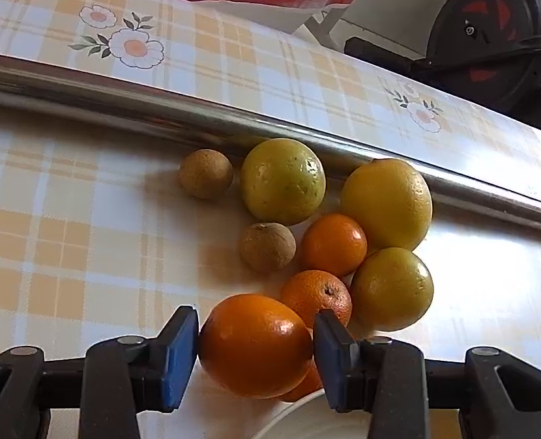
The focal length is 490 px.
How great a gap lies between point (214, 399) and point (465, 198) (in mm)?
249

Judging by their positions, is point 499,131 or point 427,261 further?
point 499,131

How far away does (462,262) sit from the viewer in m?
0.349

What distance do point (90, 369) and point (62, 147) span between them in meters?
0.182

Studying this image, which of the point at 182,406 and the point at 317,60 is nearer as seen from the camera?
the point at 182,406

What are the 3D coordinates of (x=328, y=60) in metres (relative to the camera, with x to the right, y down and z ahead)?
(0.051, -0.139, 0.410)

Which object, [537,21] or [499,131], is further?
[537,21]

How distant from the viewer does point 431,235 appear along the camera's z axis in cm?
34.7

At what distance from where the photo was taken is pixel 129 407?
7.5 cm

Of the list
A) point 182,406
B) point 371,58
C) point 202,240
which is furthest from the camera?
point 371,58

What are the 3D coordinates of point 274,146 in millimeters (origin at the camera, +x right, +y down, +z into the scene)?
(2, -38, 255)

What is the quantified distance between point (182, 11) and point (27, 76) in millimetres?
170

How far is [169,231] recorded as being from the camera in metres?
0.246

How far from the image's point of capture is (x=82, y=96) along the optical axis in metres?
0.232

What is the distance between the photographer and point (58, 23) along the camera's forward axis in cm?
28.1

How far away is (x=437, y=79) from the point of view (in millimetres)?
1308

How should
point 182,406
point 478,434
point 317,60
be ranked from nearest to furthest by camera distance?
point 478,434
point 182,406
point 317,60

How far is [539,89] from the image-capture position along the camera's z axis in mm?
1031

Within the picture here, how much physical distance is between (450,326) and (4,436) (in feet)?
0.985

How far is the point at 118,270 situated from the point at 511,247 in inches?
13.12

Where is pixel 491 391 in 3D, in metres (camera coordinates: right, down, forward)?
(0.039, 0.031, 0.077)

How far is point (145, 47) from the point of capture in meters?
0.306

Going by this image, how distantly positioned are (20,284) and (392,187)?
20.0cm
